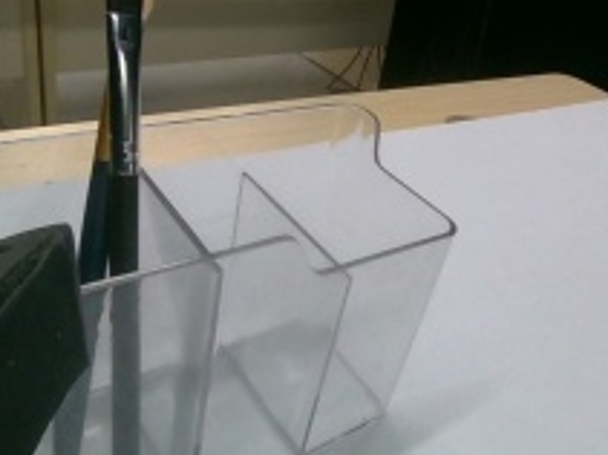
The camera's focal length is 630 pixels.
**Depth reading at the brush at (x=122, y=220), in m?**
0.162 m

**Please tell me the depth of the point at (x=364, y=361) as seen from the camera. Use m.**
0.202 m

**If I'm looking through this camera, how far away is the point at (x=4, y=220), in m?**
0.161 m

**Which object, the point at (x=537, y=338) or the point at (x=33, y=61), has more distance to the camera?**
the point at (x=33, y=61)

